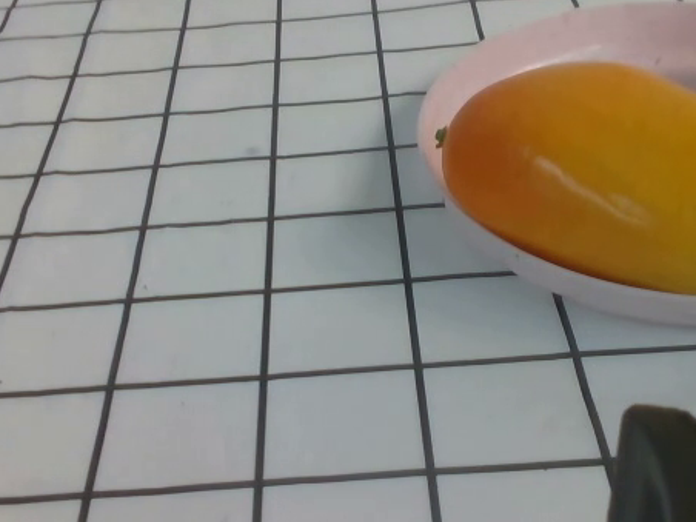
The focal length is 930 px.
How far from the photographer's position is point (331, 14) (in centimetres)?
45.3

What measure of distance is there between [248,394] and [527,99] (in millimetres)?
128

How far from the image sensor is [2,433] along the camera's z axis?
274 mm

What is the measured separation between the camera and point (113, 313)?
31.0cm

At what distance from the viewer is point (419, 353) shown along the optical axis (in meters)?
0.28

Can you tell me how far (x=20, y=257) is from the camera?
33.5 cm

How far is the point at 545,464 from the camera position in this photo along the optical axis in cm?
25.2

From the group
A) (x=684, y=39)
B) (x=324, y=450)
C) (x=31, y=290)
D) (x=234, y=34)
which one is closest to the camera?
(x=324, y=450)

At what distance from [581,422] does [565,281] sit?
1.81 inches

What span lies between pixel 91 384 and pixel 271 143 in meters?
0.13

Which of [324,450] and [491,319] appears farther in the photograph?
[491,319]

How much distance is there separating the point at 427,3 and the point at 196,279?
0.21 meters

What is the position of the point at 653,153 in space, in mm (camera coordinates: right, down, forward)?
(88, -31, 274)

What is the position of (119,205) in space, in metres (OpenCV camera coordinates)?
(-0.087, -0.021, 0.354)

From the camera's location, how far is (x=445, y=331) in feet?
0.95

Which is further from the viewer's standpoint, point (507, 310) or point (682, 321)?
point (507, 310)

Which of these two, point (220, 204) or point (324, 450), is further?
point (220, 204)

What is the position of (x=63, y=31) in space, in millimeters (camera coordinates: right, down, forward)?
(-140, -113, 464)

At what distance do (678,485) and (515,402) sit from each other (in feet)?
0.59

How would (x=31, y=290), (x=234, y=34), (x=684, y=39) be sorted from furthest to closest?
(x=234, y=34) > (x=684, y=39) > (x=31, y=290)

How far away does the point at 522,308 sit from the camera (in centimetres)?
29.6

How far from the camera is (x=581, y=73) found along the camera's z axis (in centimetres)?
30.3

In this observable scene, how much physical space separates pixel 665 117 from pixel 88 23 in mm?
302
